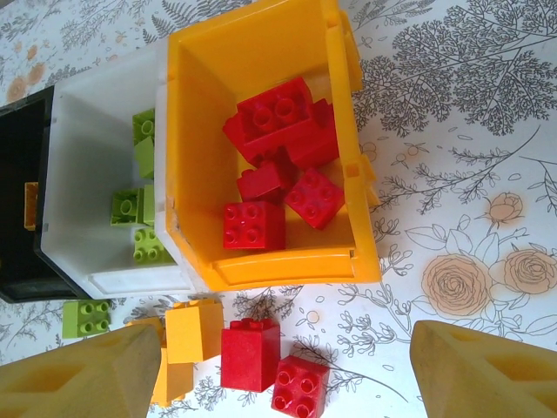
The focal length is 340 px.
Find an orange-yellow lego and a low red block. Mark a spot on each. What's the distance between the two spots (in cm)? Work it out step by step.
Orange-yellow lego: pixel (196, 321), depth ≈ 24.6 cm
Low red block: pixel (316, 199), depth ≈ 23.3 cm
Offset in the image plane ≈ 12.3 cm
Depth offset = 24.6 - 23.3 = 1.3 cm
Distance = sqrt(offset in the image plane^2 + depth offset^2) = sqrt(12.3^2 + 1.3^2) = 12.4 cm
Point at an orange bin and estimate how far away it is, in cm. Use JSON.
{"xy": [235, 56], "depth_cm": 24.5}
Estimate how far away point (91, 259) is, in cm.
27.8
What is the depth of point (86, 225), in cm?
27.9
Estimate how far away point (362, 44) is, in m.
0.265
